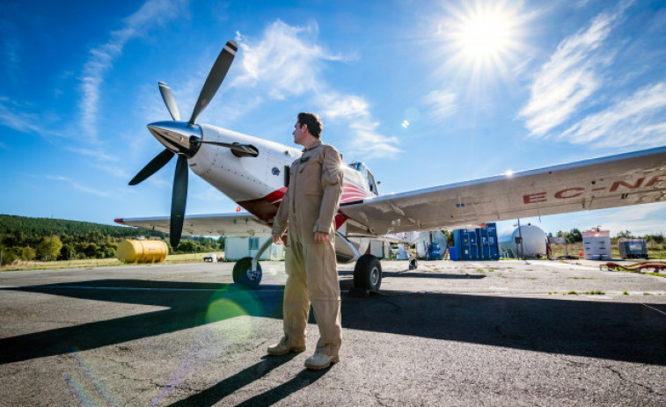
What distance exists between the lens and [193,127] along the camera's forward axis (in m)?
5.00

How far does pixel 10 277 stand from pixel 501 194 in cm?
1841

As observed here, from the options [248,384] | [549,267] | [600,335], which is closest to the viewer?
[248,384]

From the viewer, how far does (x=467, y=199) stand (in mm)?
6660

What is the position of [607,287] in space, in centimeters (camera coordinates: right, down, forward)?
(605, 186, 627)

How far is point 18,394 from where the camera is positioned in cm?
170

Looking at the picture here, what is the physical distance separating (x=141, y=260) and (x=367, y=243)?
86.9ft

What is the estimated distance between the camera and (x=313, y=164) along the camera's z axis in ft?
8.41

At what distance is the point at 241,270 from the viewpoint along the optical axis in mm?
8008

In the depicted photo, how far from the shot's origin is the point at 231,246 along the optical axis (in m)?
38.3

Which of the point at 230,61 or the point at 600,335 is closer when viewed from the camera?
the point at 600,335

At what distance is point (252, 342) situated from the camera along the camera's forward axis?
2.74 meters

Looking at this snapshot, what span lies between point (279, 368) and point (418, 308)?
292cm

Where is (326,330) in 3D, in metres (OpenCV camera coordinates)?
(-0.05, 0.98, 2.19)

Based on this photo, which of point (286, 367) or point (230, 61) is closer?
point (286, 367)

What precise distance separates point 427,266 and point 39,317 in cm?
1761

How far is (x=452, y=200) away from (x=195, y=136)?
5.65m

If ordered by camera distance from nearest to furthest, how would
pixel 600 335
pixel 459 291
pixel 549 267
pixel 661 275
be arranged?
1. pixel 600 335
2. pixel 459 291
3. pixel 661 275
4. pixel 549 267

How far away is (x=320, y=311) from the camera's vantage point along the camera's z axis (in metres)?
2.21

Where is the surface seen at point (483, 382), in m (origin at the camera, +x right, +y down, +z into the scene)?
(0.95, 1.14, 1.80)

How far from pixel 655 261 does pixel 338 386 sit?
85.0 feet

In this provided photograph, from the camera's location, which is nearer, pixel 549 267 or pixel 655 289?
pixel 655 289

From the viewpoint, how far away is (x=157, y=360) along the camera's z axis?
2.26 metres
